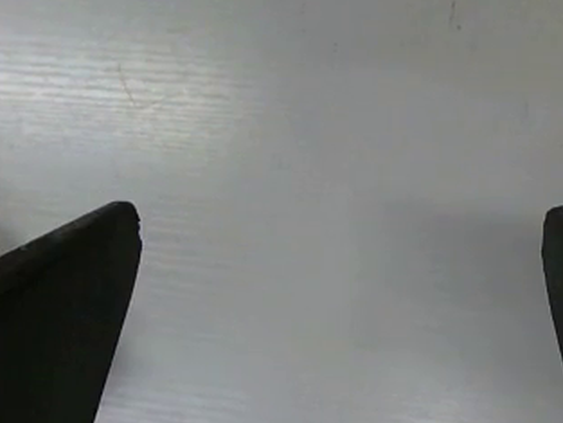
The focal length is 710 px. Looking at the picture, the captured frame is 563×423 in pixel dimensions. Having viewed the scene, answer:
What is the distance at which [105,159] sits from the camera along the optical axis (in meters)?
0.344

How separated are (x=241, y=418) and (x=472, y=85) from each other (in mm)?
190

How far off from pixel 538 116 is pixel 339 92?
9.4 centimetres

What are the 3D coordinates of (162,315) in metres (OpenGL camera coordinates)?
(-0.055, -0.048, -0.348)

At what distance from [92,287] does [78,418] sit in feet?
0.072

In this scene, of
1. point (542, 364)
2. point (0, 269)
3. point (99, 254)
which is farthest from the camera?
point (542, 364)

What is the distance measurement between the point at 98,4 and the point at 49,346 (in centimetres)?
25.4

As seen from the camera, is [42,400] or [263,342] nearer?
[42,400]

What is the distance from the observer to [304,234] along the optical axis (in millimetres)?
335

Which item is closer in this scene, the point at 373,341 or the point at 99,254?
the point at 99,254

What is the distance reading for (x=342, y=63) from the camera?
325 mm

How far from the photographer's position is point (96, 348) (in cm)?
13.6

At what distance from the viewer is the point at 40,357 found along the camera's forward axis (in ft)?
0.375

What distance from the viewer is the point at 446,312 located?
13.01 inches

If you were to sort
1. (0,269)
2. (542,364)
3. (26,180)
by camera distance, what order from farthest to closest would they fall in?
(26,180) → (542,364) → (0,269)

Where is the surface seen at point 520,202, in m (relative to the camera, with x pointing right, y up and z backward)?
(0.111, 0.004, -0.321)

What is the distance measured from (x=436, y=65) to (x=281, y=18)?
0.249 ft

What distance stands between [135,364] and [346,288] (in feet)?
0.346

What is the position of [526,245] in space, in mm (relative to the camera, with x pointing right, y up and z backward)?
(114, -16, -322)

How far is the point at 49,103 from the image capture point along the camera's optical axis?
13.56 inches

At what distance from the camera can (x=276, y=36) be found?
327 mm

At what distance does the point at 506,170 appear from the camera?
320 mm

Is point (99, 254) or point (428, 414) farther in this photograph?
point (428, 414)
